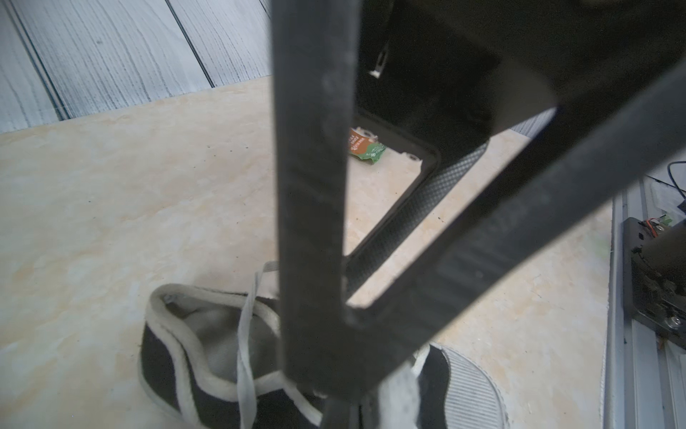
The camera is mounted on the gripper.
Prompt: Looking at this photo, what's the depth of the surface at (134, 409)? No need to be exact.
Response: I'd estimate 16 cm.

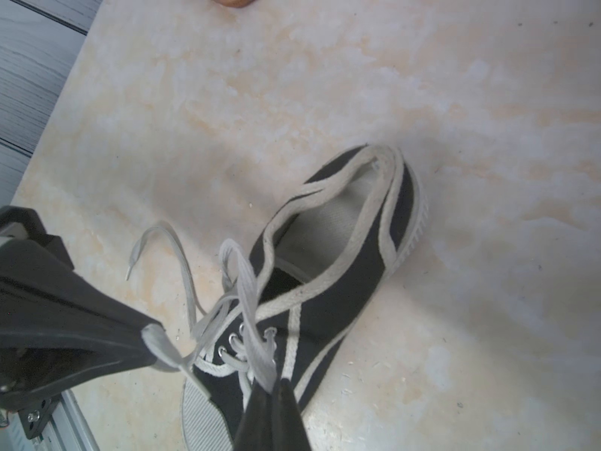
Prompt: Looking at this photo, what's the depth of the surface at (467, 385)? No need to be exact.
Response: I'd estimate 16 cm.

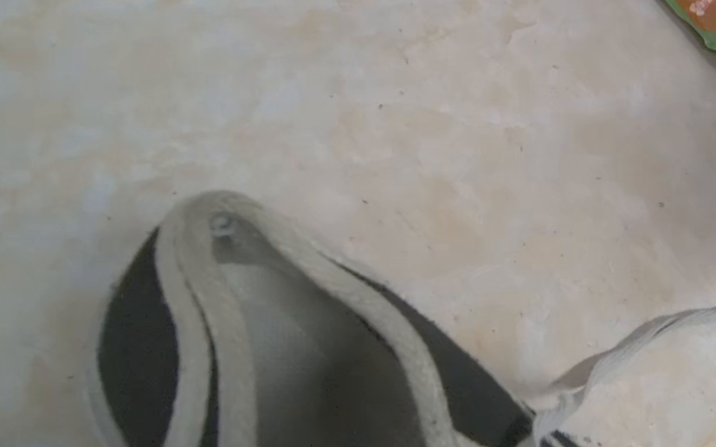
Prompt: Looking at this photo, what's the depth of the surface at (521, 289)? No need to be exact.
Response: I'd estimate 23 cm.

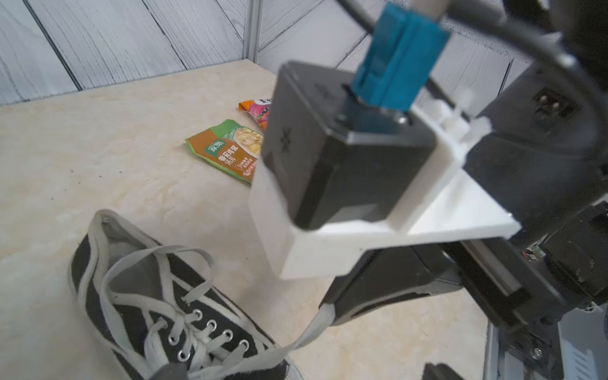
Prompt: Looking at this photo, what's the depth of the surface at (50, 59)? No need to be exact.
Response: I'd estimate 44 cm.

